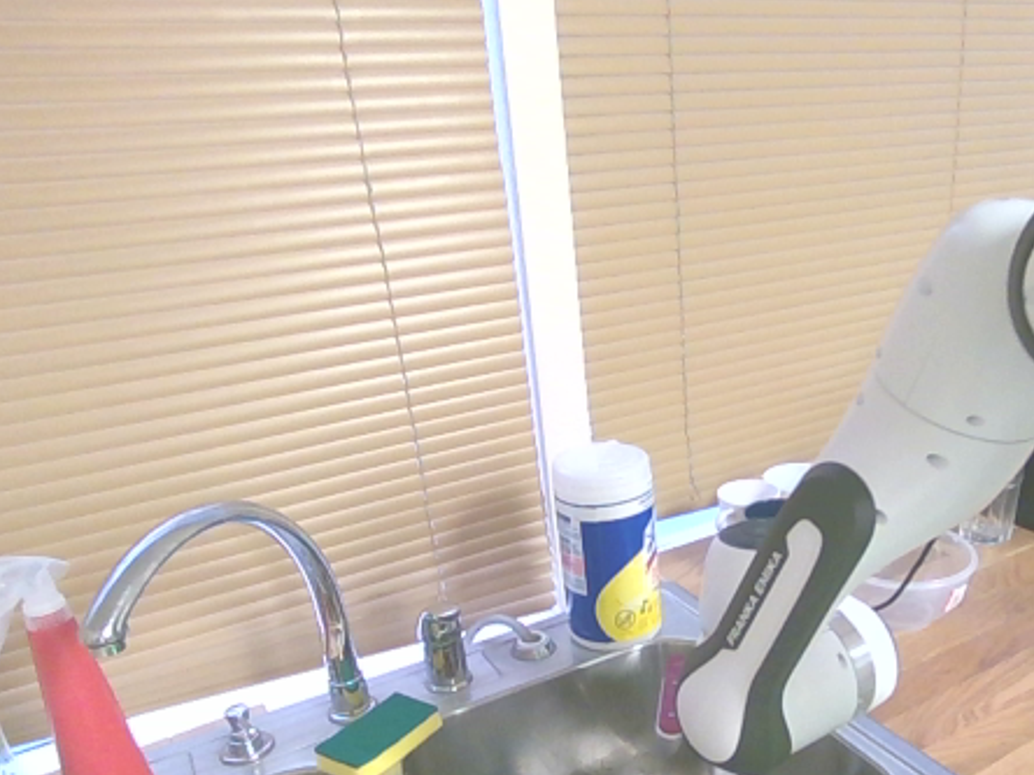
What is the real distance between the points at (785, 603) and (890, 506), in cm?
9.5
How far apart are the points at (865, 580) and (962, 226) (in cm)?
21.4
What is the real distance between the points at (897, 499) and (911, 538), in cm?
3.0
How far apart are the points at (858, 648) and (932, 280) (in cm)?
28.8
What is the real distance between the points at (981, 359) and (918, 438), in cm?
6.0
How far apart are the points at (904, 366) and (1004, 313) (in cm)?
6.4
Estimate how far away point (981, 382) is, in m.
0.500
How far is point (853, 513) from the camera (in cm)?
54.4
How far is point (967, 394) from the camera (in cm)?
50.5
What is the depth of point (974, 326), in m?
0.489
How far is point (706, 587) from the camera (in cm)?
75.0
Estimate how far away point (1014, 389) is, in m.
0.500
